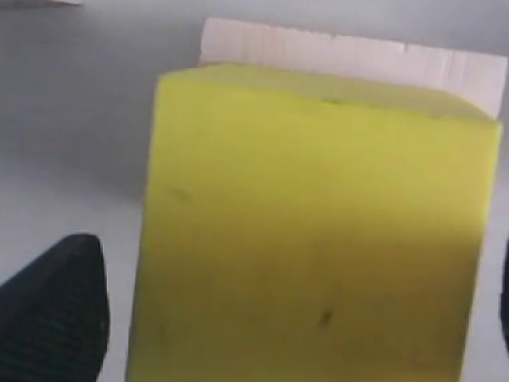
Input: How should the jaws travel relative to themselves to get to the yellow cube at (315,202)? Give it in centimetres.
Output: right by 0.2; up by 1.7; back by 0.1
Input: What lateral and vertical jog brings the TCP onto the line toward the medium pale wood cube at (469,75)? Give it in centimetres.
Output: right by 4.3; up by 2.0
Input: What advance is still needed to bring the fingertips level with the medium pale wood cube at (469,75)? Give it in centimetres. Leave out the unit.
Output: 5.8
